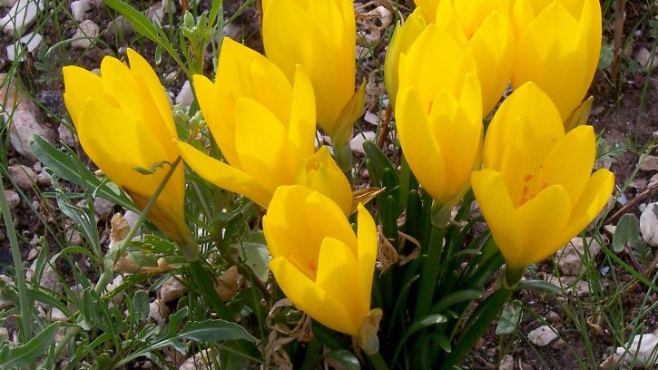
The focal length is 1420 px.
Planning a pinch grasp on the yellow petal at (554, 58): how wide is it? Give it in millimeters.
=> 18
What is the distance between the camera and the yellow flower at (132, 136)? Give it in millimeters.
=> 339
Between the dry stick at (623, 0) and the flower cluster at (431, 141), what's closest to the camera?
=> flower cluster
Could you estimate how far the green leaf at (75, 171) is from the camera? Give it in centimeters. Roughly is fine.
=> 40
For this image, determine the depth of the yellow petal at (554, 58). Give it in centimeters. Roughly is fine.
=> 35
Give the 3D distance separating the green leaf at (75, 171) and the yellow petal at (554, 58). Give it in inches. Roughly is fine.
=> 5
